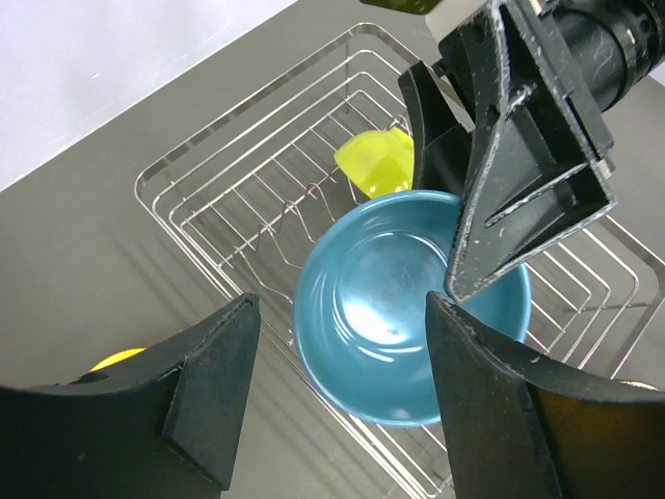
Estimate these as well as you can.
What is the fingertip distance to the dish rack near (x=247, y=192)? Answer in metres. A rough figure will do.
=> 0.35
Relative to my gripper, is the blue bowl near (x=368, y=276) on the left or the right?
=> right
how much further forward from the fingertips to the blue bowl
Answer in metres. A rough figure will do.
=> 0.05
